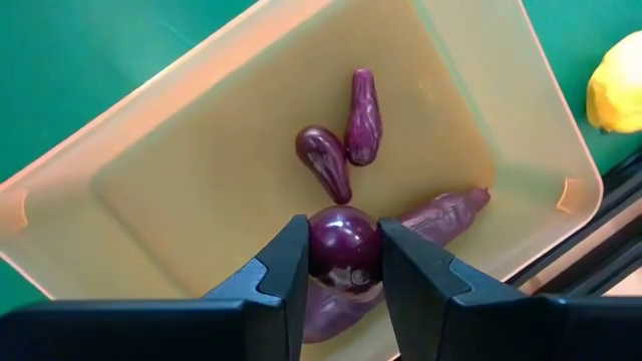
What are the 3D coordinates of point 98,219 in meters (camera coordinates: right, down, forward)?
(-0.139, 0.023, 0.202)

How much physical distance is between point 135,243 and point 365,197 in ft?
0.509

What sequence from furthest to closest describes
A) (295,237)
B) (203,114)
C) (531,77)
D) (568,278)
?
(568,278)
(203,114)
(531,77)
(295,237)

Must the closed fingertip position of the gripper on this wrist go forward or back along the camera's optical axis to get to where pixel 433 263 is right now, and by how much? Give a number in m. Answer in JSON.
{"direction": "back", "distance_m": 0.037}

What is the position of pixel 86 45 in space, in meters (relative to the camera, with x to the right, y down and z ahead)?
(-0.136, -0.079, 0.187)

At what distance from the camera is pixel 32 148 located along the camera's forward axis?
19.4 cm

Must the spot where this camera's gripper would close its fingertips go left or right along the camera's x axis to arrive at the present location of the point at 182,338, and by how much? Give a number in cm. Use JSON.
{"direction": "left", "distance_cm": 2.6}

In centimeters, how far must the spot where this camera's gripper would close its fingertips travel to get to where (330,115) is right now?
11.9

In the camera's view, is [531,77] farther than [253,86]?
No

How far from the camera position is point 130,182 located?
0.204 m

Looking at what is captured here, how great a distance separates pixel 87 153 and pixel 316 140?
0.432 feet

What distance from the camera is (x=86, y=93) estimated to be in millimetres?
192

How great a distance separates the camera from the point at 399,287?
0.272 feet

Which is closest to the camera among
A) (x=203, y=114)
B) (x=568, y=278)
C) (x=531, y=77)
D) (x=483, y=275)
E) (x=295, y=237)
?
(x=483, y=275)

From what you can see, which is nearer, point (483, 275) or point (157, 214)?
point (483, 275)

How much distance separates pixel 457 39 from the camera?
0.211 metres

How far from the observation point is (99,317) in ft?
0.111

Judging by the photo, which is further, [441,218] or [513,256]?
[441,218]

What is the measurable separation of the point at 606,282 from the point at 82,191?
1.236ft

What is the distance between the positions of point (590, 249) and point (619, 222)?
0.097 feet

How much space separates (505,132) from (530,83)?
0.160 ft

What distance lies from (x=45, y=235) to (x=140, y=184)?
5.6 cm

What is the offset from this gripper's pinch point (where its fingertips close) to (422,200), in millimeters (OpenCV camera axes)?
(62, -5, 123)

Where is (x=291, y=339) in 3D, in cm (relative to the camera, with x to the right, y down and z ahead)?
(-0.7, 3.4, 7.0)

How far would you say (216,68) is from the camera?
7.82 inches

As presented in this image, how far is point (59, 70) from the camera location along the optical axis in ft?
0.616

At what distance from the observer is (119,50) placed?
19.0cm
